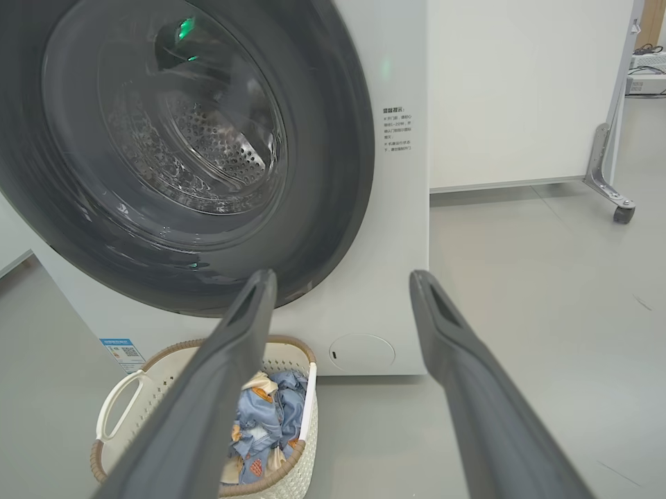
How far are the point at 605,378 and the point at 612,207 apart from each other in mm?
633

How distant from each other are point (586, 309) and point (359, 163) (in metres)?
0.621

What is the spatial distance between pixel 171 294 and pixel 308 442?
25.9 cm

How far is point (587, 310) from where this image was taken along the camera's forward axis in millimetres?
670

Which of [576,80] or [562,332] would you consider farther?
[576,80]

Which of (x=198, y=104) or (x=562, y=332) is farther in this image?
(x=562, y=332)

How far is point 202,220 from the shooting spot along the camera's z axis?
1.538ft

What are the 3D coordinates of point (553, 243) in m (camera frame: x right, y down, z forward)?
(0.555, -0.015, 0.862)

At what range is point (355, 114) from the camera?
0.303 m

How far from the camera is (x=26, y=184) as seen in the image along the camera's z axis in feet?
1.299

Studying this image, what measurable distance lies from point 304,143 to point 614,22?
896 mm

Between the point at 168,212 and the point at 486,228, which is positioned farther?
the point at 486,228

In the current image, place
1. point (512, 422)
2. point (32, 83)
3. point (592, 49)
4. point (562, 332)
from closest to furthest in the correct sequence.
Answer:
point (512, 422), point (32, 83), point (562, 332), point (592, 49)

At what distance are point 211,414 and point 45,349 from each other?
3.276 feet

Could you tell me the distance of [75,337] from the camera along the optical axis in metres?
0.807

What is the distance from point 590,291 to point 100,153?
0.901 m

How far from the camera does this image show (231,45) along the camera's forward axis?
1.066 ft

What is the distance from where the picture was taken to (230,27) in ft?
0.970

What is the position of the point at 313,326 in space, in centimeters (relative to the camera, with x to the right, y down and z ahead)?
(-2.9, 11.5, 51.7)

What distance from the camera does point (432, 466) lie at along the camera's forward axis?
0.477 m

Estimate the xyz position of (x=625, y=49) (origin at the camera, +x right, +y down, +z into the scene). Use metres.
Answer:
(0.698, -0.478, 0.789)

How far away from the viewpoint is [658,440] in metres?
0.459

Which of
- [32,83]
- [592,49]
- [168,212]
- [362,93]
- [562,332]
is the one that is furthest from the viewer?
[592,49]
